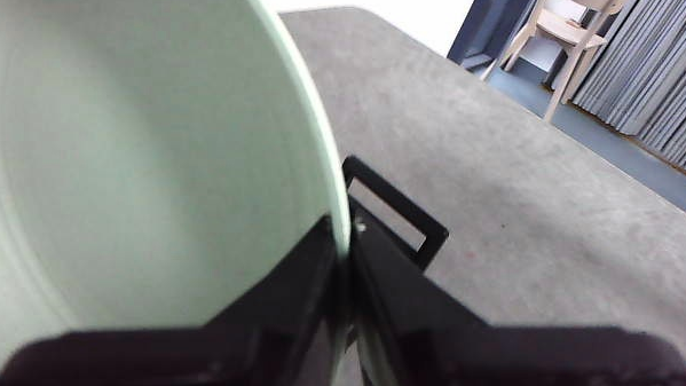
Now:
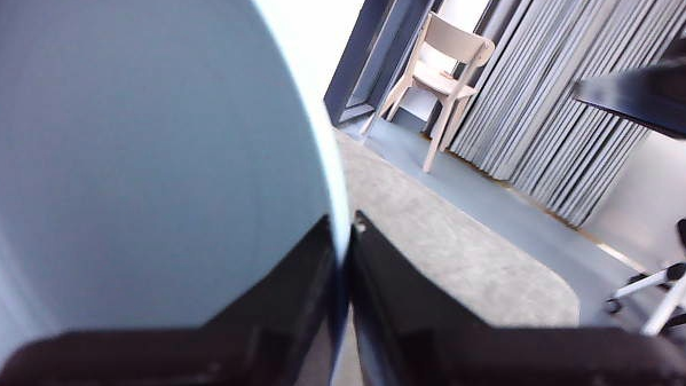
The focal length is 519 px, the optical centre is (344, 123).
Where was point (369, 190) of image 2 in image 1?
[513, 135]
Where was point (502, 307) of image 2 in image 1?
[646, 246]
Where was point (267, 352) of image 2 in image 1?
on the gripper
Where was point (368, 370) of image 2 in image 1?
on the gripper
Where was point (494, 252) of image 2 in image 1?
[636, 198]
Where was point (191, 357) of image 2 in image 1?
on the gripper
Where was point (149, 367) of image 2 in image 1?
on the gripper
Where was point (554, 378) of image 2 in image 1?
on the gripper
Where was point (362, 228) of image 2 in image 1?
on the gripper
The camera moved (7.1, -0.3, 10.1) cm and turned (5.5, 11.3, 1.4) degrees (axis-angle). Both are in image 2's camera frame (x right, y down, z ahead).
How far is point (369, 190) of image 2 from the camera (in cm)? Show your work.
In image 1: (513, 135)
Lens distortion: small
Corrected for the turn = (513, 135) rotated by (-5.5, -11.3, -1.4) degrees = (407, 181)
Disparity in x = 407 − 369 = 38 px
Pixels from centre = 407 − 344 = 63 px
Depth = (focal length × move right − pixels from centre × move ahead) / disparity = (519 × 7.1 − 63 × 10.1) / 38 = (3684.9 − 636.3) / 38 = 3048.6 / 38 = 80.2 cm
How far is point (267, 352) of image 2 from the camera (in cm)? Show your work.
In image 1: it moves with the camera, so can't triangulate
Estimated depth ≈ 6.1 cm
